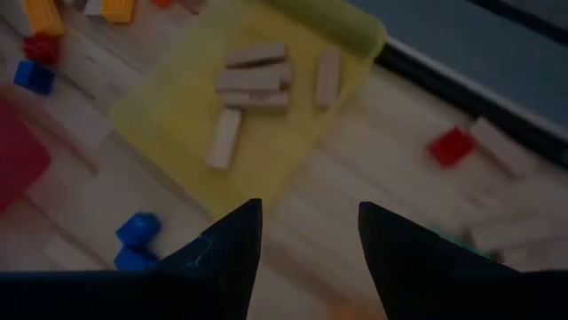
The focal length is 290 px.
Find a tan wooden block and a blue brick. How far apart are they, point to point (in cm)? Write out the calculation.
Tan wooden block: pixel (267, 52), depth ≈ 35.4 cm
Blue brick: pixel (34, 76), depth ≈ 36.3 cm
Offset across the image ≈ 30.0 cm
Depth offset = 36.3 - 35.4 = 0.9 cm
Straight-line distance = sqrt(offset across the image^2 + depth offset^2) = sqrt(30.0^2 + 0.9^2) = 30.0 cm
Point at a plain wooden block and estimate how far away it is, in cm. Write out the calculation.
Location: (219, 156)
Edges: (216, 168), (234, 109)
Size in pixels = sqrt((234 - 216)^2 + (168 - 109)^2) = 62 px
True size ≈ 7.2 cm
Depth = focal length * true size / size in pixels = 290 * 7.2 / 62 = 33.7 cm
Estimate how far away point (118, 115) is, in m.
0.353
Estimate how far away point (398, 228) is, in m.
0.079
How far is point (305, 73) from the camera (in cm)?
36.1
